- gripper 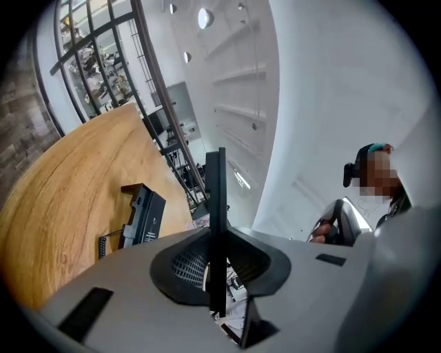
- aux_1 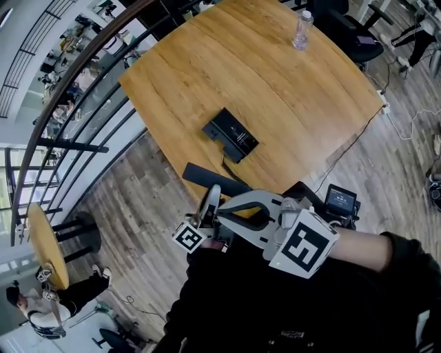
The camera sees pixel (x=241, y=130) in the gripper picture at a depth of 4.34 meters.
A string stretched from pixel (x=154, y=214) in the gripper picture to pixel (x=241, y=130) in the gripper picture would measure 4.76 meters.
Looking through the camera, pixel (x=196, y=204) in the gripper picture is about 1.54 meters away.
